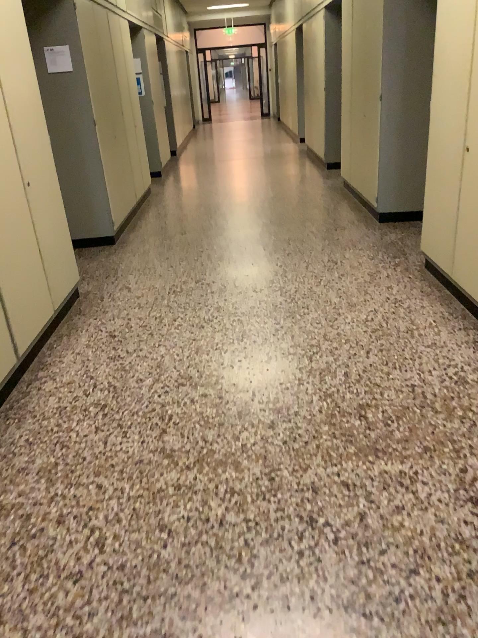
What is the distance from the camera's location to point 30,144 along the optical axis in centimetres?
309

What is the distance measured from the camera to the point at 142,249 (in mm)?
4996

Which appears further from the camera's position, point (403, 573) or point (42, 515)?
point (42, 515)

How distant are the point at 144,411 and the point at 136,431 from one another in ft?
0.53

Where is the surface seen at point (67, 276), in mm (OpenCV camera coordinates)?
(-1178, -244, 3645)

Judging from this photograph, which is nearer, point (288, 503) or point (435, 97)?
point (288, 503)

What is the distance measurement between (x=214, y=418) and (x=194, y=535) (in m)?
0.71

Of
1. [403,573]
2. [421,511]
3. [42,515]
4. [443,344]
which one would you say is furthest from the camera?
[443,344]

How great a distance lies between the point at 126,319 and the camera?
3623 millimetres

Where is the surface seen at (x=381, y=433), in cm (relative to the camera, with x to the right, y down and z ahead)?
(61, 52, 227)

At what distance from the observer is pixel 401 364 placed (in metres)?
2.79

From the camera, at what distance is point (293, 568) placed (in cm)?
169

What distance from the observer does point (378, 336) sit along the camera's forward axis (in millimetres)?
3082

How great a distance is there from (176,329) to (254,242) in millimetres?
1801

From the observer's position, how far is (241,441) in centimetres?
231

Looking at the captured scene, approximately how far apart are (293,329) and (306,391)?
70 cm

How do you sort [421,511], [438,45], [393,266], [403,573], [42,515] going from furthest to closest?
[393,266] > [438,45] > [42,515] > [421,511] > [403,573]

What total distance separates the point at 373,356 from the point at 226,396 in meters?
0.84

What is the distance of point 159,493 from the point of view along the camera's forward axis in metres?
2.04

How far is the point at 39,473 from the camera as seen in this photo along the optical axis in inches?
86.7

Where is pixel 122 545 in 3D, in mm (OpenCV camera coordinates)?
(-399, 804, 1819)

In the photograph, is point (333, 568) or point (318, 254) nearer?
point (333, 568)

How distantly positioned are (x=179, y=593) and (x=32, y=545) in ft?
1.92
